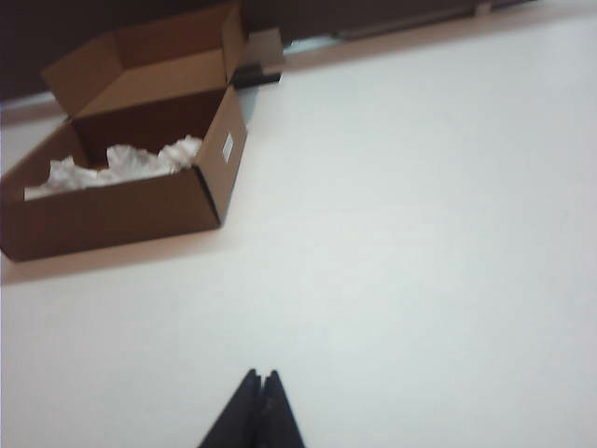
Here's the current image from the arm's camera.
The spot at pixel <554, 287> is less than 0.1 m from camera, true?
No

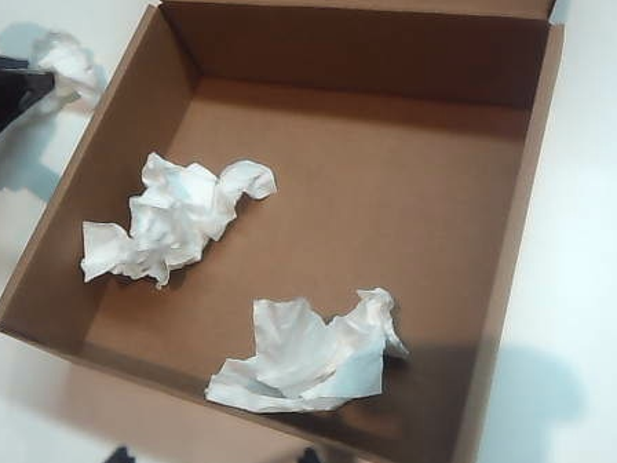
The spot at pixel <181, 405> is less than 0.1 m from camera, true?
No

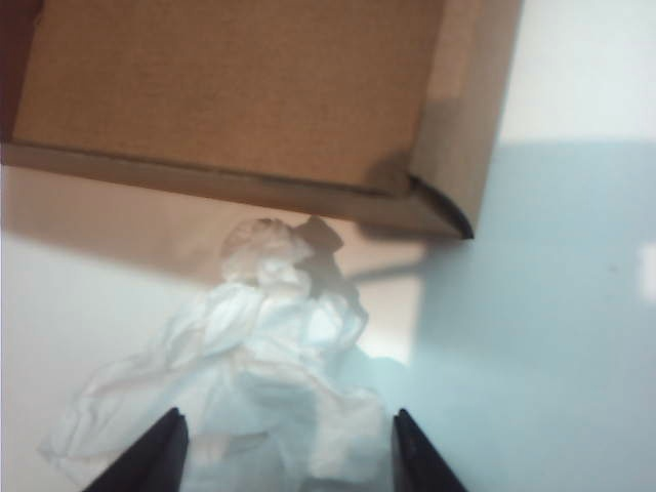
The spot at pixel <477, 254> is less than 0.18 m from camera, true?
Yes

